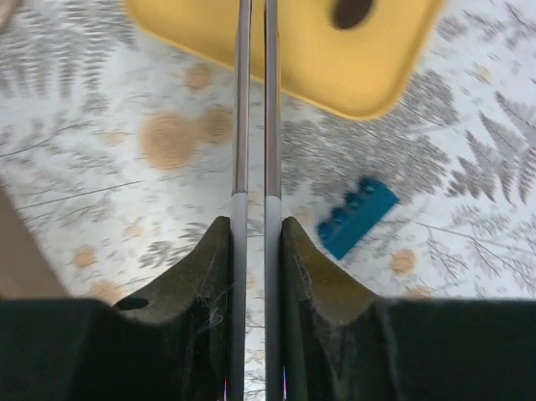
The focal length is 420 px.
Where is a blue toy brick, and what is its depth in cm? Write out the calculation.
Pixel: (355, 216)
Endpoints: (344, 205), (369, 229)
Span in pixels = √((369 - 344)² + (229 - 205)²) = 35 px
Real span ≈ 2.7 cm
Depth = focal length · real span / span in pixels = 420 · 2.7 / 35 = 32.4 cm
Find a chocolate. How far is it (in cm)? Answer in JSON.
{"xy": [355, 1], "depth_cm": 30.0}
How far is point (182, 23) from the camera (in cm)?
31.1
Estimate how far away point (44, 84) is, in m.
0.320
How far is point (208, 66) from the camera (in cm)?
31.9
